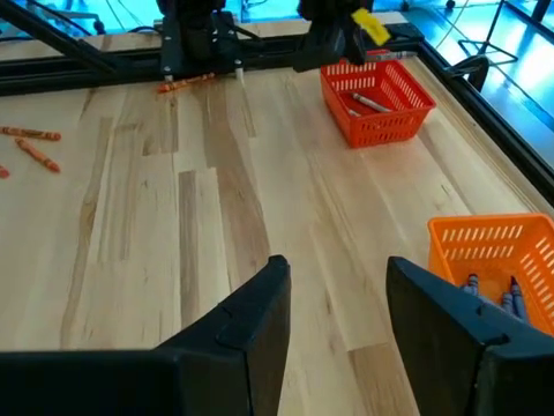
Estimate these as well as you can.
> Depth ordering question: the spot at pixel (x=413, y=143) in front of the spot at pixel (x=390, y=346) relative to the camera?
No
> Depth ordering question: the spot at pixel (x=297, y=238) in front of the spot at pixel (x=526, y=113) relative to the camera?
Yes
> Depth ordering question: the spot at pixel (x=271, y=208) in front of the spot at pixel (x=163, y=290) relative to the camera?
No
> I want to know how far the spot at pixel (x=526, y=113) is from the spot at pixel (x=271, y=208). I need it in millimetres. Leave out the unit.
2188
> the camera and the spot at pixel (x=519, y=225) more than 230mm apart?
Yes
